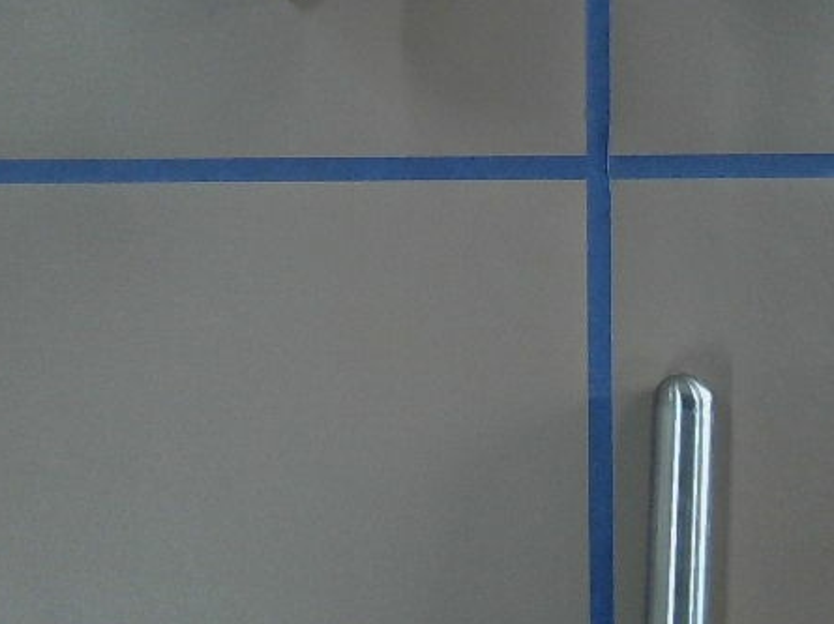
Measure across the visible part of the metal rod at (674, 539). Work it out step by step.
Actual span ~ 2.3 cm
Edge pixels: (650, 539), (708, 541)
Span in the image = sqrt((708 - 650)**2 + (541 - 539)**2) = 58 px
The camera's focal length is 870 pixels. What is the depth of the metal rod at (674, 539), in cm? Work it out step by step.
Distance = focal length * actual span / span in the image = 870 * 2.3 / 58 = 34.5 cm
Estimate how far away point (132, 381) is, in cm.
35.9
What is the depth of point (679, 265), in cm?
35.5
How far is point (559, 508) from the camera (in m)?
0.355
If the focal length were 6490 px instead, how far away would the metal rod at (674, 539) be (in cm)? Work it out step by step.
Distance = focal length * actual span / span in the image = 6490 * 2.3 / 58 = 257.4 cm
